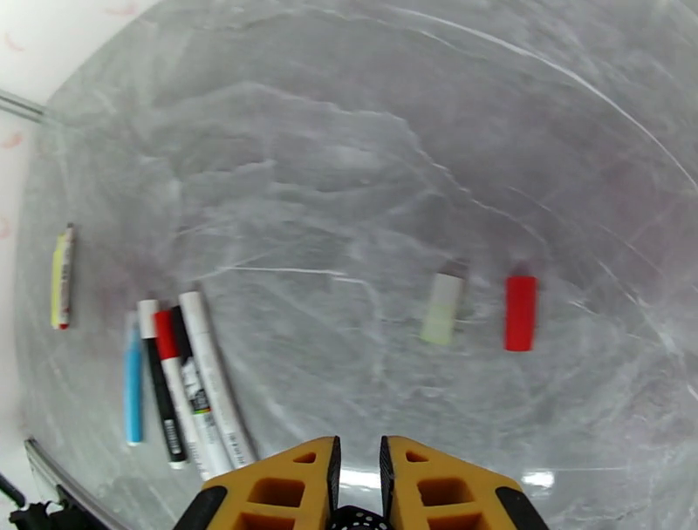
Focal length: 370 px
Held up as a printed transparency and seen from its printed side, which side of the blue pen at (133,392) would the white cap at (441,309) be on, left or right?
right

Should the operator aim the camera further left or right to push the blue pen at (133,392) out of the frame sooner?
right

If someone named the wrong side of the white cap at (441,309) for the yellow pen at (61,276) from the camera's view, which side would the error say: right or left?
right

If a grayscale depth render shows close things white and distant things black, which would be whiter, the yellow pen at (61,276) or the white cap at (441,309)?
the white cap

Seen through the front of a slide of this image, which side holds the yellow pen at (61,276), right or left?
left

